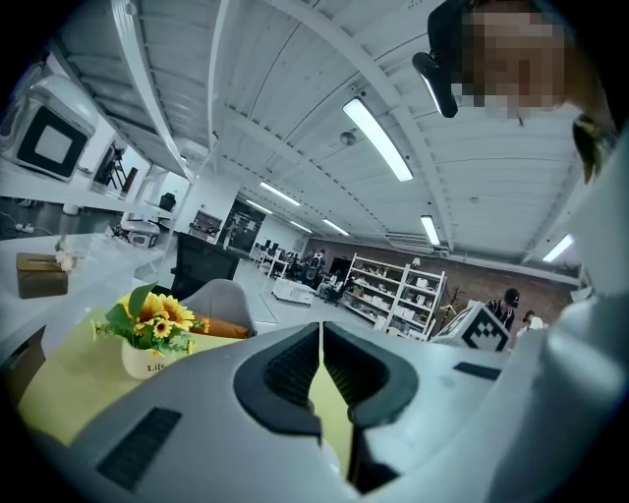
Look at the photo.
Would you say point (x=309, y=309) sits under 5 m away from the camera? yes
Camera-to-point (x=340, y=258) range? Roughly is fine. 5.2 m
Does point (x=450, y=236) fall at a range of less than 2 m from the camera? no
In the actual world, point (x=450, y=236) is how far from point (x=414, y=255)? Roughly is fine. 1.4 m
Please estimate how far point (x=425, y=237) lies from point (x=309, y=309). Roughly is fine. 3.7 m
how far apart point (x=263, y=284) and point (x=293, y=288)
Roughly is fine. 1.0 m
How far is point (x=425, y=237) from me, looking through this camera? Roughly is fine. 3.6 m
